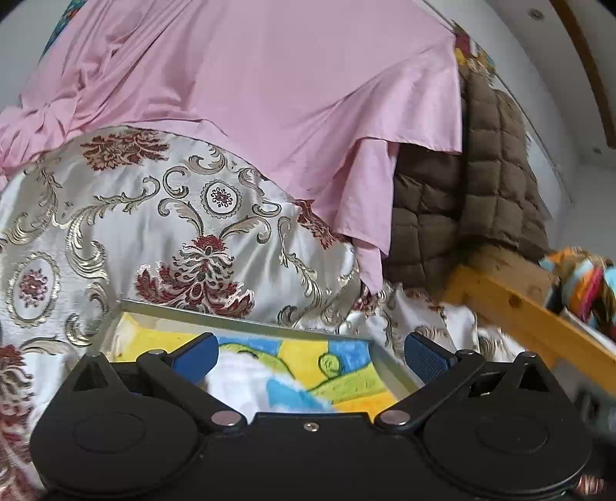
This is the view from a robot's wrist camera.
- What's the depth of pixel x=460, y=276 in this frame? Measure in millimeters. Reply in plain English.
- The depth is 569 mm.
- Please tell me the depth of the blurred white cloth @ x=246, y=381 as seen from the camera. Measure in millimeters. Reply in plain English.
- The blurred white cloth @ x=246, y=381 sits about 180 mm away.
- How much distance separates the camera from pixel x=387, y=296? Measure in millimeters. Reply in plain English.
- 560 mm, roughly.
